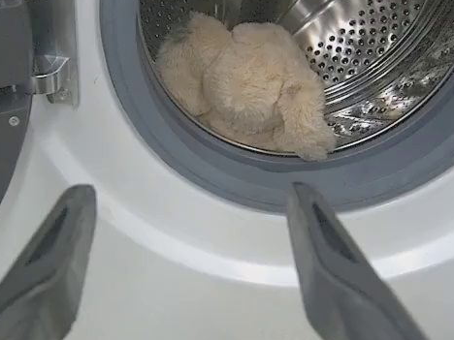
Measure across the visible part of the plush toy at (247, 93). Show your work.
True size ≈ 12.5 cm
Edges: (236, 140), (265, 24)
Size in the image = √((265 - 236)² + (140 - 24)²) = 120 px
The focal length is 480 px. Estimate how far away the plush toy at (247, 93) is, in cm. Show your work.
Depth = focal length × true size / size in the image = 480 × 12.5 / 120 = 50.0 cm
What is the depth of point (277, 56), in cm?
48.0
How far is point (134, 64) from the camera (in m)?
0.386
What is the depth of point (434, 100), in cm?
45.1
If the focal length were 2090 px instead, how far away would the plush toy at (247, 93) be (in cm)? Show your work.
Depth = focal length × true size / size in the image = 2090 × 12.5 / 120 = 217.7 cm
